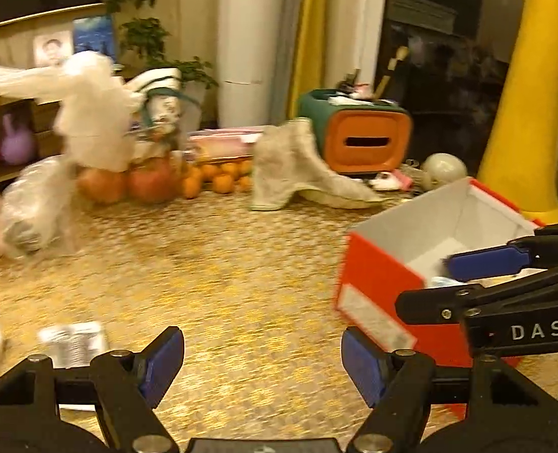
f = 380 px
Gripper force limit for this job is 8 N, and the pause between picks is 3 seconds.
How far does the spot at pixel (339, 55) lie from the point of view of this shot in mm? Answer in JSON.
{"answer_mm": 1594}
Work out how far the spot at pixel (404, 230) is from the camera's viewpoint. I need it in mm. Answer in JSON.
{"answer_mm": 442}
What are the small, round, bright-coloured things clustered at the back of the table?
Oranges, or similar citrus fruit
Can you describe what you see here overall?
A robot gripper with black and blue fingers reaches over a table with a gold patterned covering. At the back are fruit, plastic bags, a beige cloth and a green and orange container, with an open red and white box on the right. Behind the table are a leafy plant, a pale column and yellow fabric.
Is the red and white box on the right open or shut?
Open
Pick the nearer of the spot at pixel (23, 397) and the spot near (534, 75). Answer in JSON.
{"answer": "spot at pixel (23, 397)"}
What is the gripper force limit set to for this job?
8 N
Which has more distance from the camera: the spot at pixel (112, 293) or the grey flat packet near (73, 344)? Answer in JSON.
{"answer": "spot at pixel (112, 293)"}
